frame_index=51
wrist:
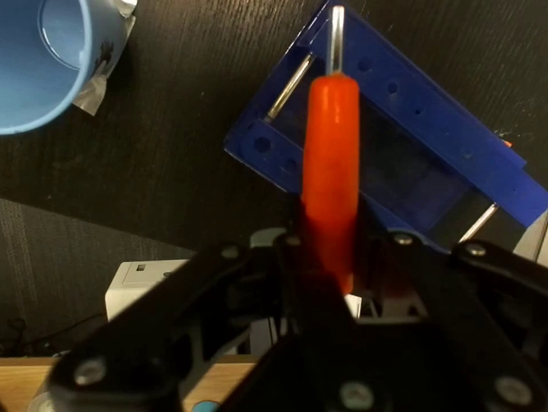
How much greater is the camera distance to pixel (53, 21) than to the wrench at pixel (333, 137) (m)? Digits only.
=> 0.126
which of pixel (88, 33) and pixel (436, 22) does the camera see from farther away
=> pixel (436, 22)
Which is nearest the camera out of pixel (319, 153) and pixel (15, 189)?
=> pixel (319, 153)
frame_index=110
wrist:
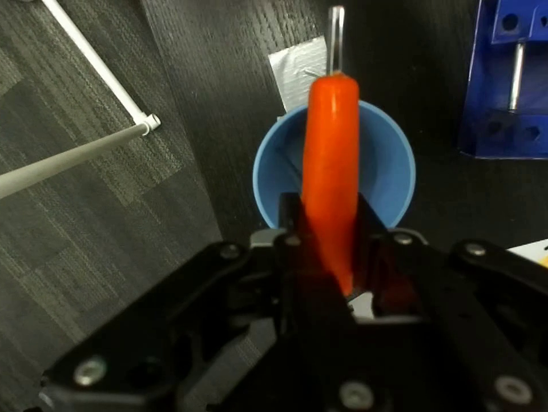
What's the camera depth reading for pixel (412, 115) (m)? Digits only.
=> 0.357
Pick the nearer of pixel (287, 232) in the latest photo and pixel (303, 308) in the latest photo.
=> pixel (303, 308) in the latest photo
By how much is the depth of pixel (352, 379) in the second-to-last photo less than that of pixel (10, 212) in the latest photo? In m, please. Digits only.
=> 1.337
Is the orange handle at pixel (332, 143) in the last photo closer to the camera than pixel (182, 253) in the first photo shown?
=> yes
